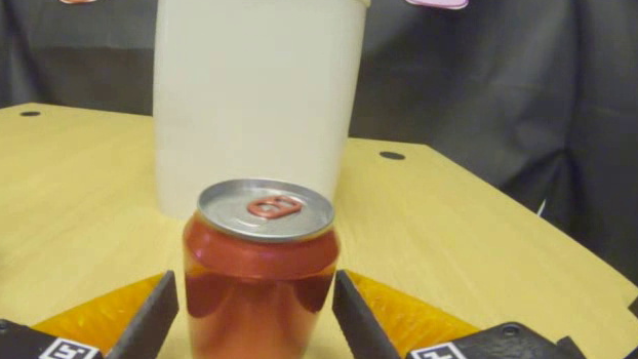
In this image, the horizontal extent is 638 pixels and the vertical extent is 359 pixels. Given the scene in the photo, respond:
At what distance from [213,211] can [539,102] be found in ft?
2.93

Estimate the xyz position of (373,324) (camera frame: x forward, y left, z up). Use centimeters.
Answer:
(11.2, -2.3, -6.2)

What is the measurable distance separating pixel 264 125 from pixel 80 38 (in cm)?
78.6

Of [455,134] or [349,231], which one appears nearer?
[349,231]

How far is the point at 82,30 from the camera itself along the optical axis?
0.63 metres

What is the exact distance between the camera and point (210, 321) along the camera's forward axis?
126mm

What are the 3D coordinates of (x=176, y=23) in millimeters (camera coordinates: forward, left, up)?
(228, 117, 149)

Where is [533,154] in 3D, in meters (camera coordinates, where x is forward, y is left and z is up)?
(0.754, -0.593, 0.050)

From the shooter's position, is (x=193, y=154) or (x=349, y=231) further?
(x=349, y=231)

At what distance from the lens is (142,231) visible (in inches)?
10.95

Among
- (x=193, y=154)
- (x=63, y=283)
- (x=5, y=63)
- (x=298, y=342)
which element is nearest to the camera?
(x=298, y=342)

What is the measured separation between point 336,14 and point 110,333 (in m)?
0.29

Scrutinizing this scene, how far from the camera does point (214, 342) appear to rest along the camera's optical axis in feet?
0.43

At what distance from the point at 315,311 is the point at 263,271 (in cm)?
4.4

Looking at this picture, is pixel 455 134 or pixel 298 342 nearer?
pixel 298 342

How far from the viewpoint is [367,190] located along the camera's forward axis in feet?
1.56

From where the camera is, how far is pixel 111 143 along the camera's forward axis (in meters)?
0.49

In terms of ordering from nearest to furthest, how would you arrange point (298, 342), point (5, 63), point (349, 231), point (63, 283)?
point (298, 342)
point (63, 283)
point (349, 231)
point (5, 63)

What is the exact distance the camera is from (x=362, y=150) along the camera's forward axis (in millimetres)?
682

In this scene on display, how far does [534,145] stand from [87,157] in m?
1.00

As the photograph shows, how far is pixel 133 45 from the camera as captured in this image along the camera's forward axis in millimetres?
667

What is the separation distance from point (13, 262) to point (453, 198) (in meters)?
0.54

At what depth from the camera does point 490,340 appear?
0.270 feet
